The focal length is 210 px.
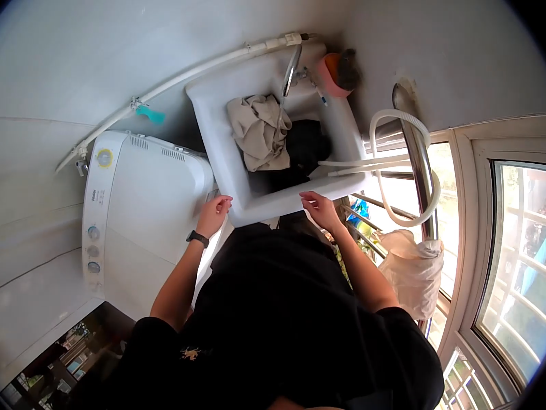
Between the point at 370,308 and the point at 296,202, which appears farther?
the point at 296,202

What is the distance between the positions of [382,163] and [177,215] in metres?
0.68

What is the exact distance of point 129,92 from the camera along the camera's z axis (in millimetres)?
490

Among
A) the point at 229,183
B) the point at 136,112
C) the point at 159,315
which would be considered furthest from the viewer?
the point at 229,183

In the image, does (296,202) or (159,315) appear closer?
(159,315)

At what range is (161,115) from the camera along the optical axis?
661 millimetres

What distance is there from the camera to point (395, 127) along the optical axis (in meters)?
0.47

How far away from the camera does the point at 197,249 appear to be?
0.49 m

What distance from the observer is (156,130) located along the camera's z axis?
0.80 m

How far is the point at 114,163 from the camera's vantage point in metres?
0.59

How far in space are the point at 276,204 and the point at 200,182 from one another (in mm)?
277

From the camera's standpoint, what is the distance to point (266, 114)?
788mm

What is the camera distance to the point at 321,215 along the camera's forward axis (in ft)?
1.84

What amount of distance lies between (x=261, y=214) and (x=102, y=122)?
0.67 metres

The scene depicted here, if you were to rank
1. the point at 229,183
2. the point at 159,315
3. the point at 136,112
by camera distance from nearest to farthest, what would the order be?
the point at 159,315, the point at 136,112, the point at 229,183

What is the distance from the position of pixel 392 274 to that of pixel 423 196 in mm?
272

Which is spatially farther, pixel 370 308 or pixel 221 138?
pixel 221 138

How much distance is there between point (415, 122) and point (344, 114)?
309 mm

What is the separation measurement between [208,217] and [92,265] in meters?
0.66

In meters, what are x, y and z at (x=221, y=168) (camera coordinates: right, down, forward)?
(-0.179, -0.128, 0.716)

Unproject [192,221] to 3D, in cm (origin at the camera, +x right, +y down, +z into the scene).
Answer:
(-25.5, 5.2, 63.1)

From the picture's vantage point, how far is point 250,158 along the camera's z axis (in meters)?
0.87

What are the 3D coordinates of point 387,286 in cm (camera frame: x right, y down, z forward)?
(26.5, 18.4, 40.3)
